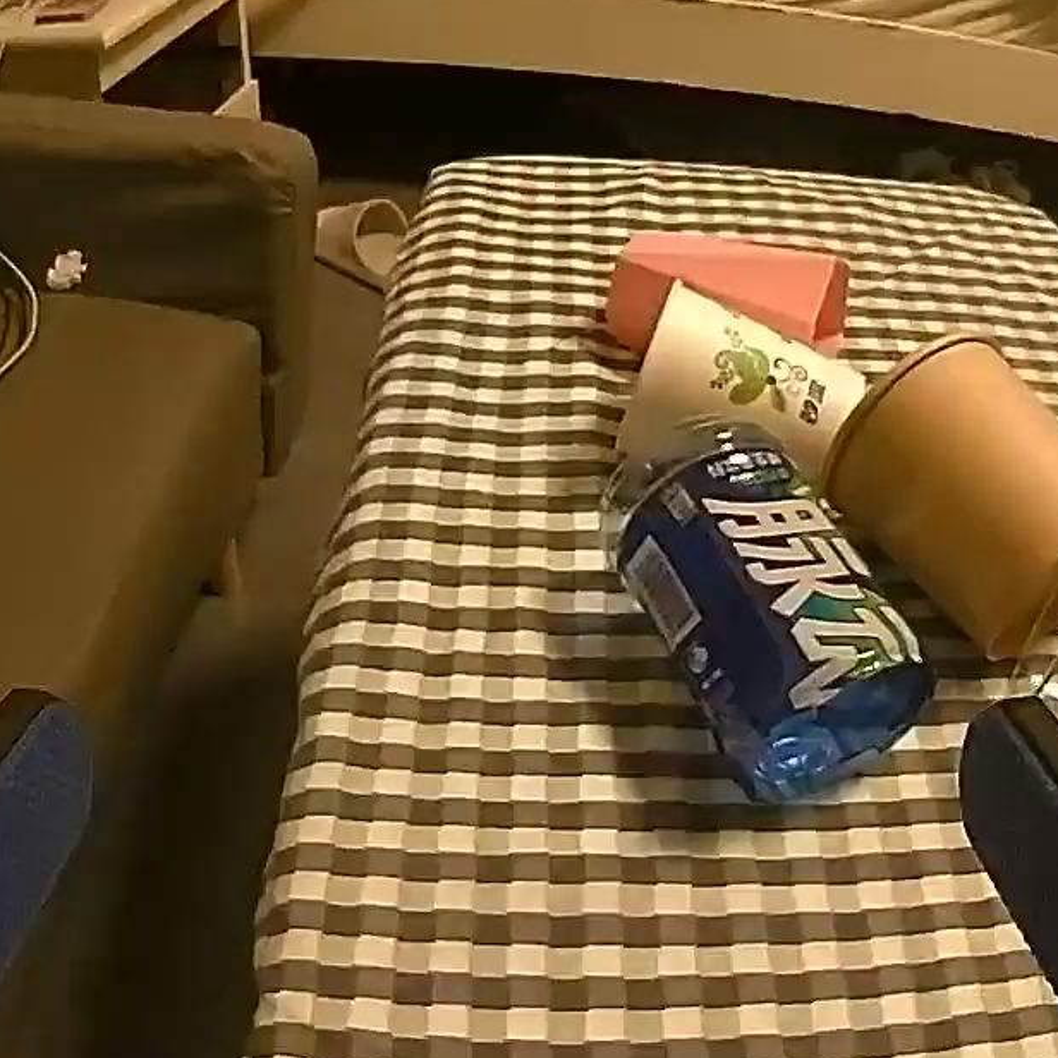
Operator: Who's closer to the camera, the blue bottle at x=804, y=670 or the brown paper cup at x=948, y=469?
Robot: The blue bottle
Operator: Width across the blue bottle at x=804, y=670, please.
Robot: 6 cm
